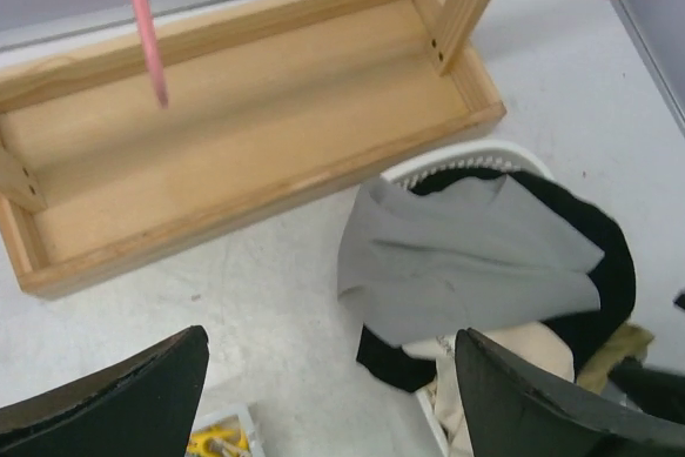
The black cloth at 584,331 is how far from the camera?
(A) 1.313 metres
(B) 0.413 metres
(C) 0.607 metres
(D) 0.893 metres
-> (B)
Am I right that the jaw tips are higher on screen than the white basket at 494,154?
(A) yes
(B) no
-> (B)
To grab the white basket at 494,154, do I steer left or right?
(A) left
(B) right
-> (B)
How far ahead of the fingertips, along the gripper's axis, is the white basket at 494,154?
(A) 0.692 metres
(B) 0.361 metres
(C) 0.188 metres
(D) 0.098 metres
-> (B)
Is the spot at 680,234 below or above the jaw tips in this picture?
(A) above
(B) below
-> (A)
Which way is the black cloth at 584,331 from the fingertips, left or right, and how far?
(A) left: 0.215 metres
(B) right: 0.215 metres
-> (B)
